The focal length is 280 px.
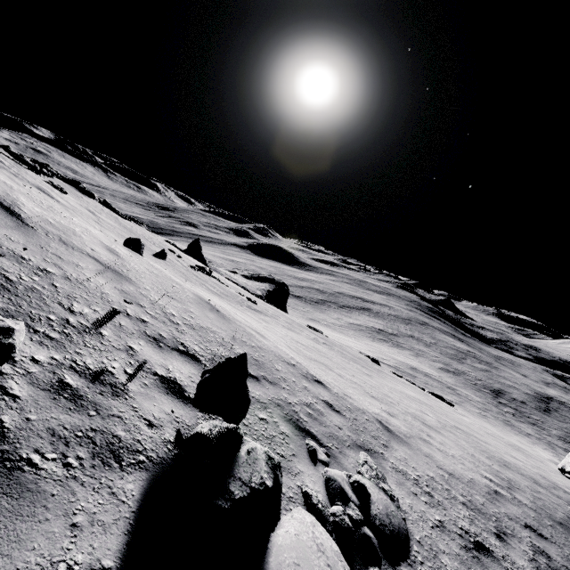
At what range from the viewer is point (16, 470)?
5.80ft

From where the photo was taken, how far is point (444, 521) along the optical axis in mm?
5008

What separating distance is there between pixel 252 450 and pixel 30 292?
10.0ft

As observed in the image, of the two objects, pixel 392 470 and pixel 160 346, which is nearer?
pixel 160 346

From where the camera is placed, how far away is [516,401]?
4531 cm

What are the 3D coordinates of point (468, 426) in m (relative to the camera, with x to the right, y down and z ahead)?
(9.51, 7.34, 14.81)

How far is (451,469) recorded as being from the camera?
25.6ft

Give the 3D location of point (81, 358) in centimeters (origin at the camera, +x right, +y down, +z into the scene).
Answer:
(-209, 75, 292)

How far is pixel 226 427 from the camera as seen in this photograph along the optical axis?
3439 mm

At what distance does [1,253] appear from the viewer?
11.4 feet

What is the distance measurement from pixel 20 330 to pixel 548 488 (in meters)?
16.7

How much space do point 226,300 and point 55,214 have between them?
368 inches

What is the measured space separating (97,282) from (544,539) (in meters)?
11.4

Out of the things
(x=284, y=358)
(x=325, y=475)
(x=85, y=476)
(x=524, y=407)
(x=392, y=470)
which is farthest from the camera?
(x=524, y=407)

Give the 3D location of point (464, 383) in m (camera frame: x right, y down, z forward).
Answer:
(27.73, 15.20, 44.03)

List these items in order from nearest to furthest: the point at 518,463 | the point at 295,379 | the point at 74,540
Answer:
1. the point at 74,540
2. the point at 295,379
3. the point at 518,463

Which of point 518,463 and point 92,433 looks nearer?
point 92,433

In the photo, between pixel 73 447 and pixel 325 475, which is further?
pixel 325 475

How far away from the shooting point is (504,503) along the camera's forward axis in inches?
298

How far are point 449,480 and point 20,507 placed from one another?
340 inches

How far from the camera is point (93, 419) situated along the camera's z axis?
2430 millimetres

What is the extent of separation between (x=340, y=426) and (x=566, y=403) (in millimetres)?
74556

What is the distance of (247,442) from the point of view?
322 cm
